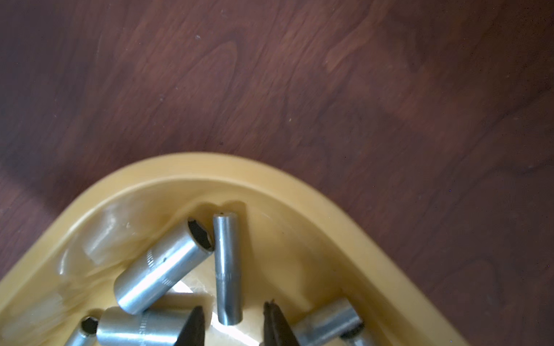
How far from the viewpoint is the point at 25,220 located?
0.112 meters

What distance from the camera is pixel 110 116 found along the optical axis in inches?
4.50

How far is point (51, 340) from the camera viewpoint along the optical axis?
107 millimetres

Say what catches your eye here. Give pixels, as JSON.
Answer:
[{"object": "storage box", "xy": [277, 180]}]

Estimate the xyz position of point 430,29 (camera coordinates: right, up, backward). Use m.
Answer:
(0.065, 0.057, -0.119)

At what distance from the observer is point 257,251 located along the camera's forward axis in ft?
0.373

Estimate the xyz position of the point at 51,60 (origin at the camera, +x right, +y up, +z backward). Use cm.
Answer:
(-11.9, 5.5, -11.3)

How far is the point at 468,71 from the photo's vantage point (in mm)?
120

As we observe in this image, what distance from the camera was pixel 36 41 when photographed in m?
0.113

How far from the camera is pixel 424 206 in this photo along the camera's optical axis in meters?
0.119

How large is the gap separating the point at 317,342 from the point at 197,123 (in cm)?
10.7

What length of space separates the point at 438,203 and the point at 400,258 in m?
0.028

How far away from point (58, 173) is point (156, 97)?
0.215ft

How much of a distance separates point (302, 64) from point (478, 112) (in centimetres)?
7.8

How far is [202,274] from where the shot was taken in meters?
0.113
